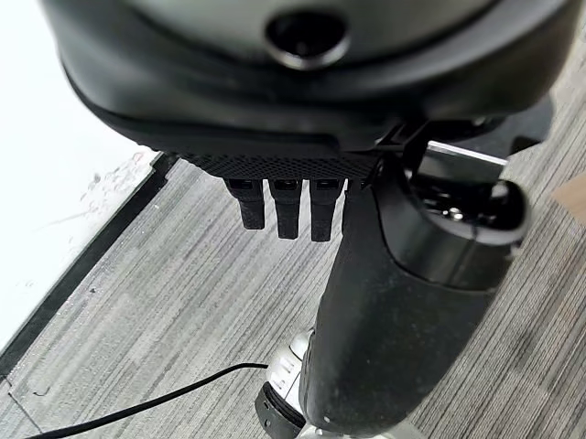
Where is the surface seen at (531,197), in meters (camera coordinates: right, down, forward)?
(0.478, -0.071, 0.585)

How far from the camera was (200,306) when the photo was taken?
621 mm

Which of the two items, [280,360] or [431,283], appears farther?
[280,360]

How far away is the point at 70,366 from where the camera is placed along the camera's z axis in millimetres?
624

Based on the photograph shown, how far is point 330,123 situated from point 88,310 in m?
0.813

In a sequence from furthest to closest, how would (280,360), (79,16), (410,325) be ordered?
(280,360) → (410,325) → (79,16)

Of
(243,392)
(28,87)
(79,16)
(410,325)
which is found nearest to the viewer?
(79,16)

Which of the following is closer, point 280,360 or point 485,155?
point 485,155

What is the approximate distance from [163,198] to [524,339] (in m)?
0.840

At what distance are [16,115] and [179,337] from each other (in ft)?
1.607

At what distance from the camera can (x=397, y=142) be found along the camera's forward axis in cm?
6.0

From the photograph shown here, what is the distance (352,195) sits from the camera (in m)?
0.074

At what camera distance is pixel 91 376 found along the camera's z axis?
613 millimetres

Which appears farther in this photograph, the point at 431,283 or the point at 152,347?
the point at 152,347

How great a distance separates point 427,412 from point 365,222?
23.64 inches

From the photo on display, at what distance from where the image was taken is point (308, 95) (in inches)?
1.93

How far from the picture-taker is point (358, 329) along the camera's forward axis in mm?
69

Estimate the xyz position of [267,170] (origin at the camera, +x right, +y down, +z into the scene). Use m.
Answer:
(-0.011, -0.017, 0.081)

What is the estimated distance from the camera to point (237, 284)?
2.046 feet

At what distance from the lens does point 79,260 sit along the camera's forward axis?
2.187ft

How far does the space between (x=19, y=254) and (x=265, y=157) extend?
744 millimetres

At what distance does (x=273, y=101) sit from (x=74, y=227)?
2.493ft

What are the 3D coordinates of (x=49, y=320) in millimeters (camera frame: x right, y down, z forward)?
(-606, 214, 658)
